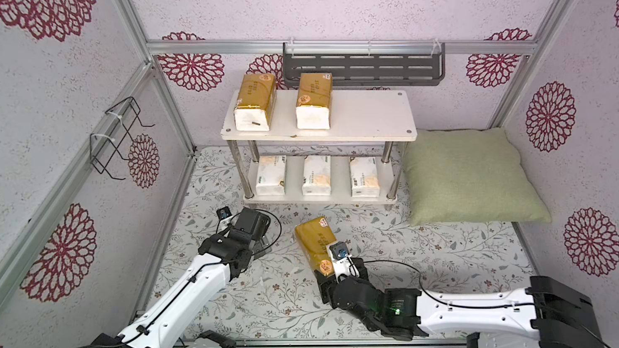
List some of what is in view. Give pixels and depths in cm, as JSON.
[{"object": "green cushion", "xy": [478, 175], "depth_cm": 97.4}, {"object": "white two-tier shelf", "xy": [351, 162], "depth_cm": 103.9}]
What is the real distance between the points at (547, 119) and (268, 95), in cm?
84.2
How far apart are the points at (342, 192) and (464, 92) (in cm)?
58.1
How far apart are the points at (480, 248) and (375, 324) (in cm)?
56.0
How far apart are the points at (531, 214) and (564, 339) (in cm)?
62.4
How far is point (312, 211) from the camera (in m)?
1.042
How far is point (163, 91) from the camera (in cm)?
104.4
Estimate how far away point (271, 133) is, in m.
0.786
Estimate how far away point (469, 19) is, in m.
0.911
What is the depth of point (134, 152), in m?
0.925
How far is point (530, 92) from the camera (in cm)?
102.3
